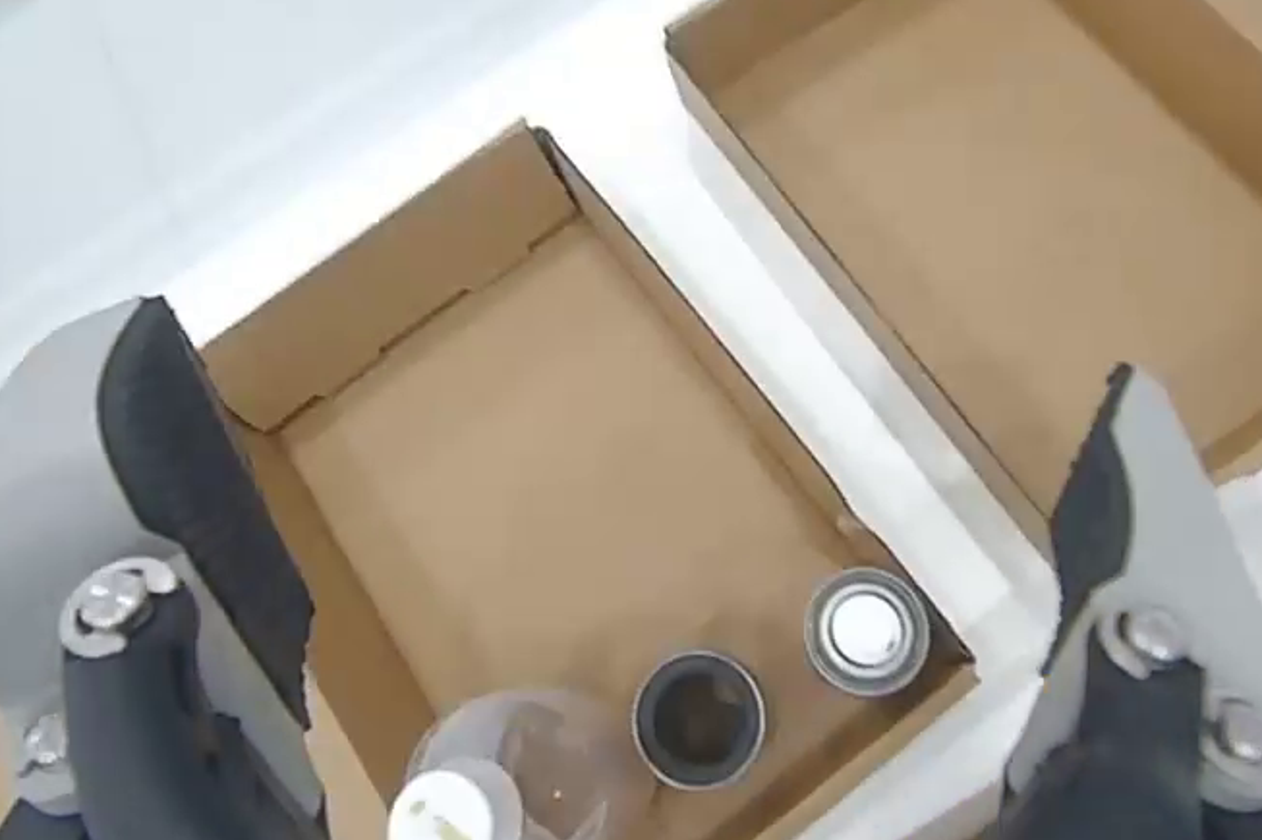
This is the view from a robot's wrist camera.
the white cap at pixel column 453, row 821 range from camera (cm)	24.2
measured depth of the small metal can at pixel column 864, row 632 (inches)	12.6
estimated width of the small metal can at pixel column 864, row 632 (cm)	4.4
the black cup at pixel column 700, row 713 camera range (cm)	36.1
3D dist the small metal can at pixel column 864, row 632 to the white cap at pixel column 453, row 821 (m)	0.148
